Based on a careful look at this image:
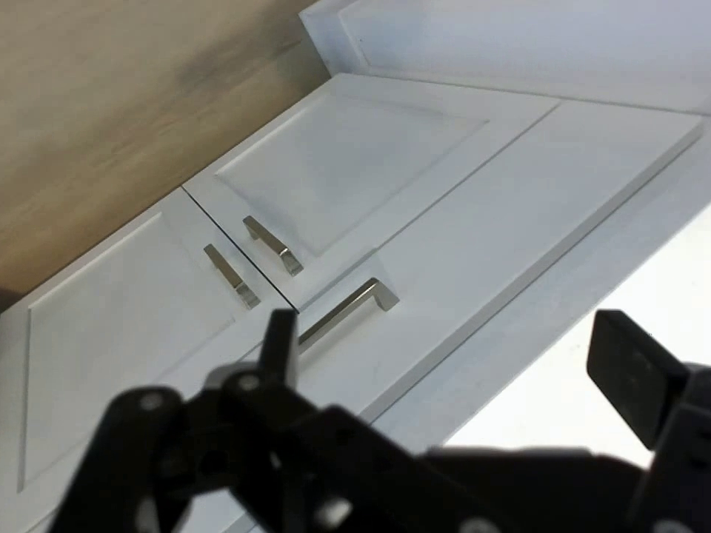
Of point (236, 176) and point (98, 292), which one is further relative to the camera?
point (236, 176)

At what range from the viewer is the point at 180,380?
553 mm

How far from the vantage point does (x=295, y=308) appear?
21.84 inches

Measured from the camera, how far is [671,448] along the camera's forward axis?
0.090 metres

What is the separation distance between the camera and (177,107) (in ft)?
3.510

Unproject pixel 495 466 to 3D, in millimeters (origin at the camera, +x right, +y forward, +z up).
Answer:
(24, 94, -34)

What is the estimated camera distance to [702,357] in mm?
483

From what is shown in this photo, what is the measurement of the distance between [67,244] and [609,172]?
978mm

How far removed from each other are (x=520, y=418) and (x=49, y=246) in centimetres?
98.6

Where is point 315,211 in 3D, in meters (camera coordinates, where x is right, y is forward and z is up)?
(-0.051, 0.693, 0.070)

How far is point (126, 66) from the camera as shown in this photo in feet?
3.282

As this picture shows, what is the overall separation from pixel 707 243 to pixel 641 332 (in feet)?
1.088

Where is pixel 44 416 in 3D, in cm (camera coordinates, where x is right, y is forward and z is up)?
(-36.5, 62.6, -17.6)

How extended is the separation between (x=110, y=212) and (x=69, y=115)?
0.644 feet

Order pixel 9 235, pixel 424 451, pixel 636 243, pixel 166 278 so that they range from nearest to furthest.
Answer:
1. pixel 424 451
2. pixel 636 243
3. pixel 166 278
4. pixel 9 235

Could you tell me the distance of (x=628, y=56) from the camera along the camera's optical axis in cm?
56.4

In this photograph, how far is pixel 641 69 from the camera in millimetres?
557

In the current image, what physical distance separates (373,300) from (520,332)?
15.5cm

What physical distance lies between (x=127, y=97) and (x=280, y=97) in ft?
1.014

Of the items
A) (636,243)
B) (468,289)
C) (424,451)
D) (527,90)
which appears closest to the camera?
(424,451)

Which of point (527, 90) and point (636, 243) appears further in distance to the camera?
point (527, 90)

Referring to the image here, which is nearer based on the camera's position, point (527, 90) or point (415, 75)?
point (527, 90)

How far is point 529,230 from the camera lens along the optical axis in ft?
1.612
